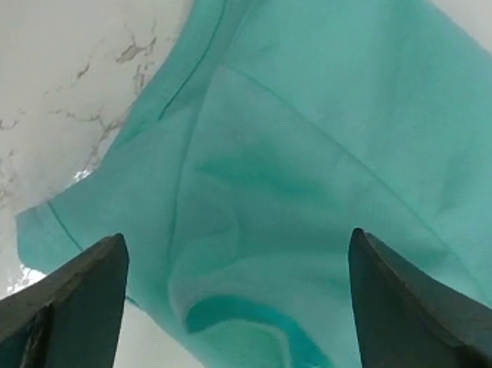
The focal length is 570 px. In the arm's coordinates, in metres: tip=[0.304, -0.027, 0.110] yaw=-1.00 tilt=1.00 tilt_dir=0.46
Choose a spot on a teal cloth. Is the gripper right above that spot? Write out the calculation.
Teal cloth: pixel (318, 106)
Where the gripper would land: (209, 248)
Error right in the image ~ 0.046 m
Error up in the image ~ 0.058 m
Image right, in the arm's axes = (cos(yaw), sin(yaw)) = (cos(-1.00), sin(-1.00)) = (0.540, -0.841)
Image up, in the arm's axes = (-sin(yaw), cos(yaw)) = (0.841, 0.540)
Move = error right * image right + error up * image up = 0.046 * (0.540, -0.841) + 0.058 * (0.841, 0.540) = (0.074, -0.007) m
Goal = tip + move = (0.304, -0.027) + (0.074, -0.007) = (0.378, -0.034) m
Distance to move = sqrt(0.074**2 + (-0.007)**2) = 0.074 m
Lined up (within 0.02 m)? 0.074 >= 0.02, so no
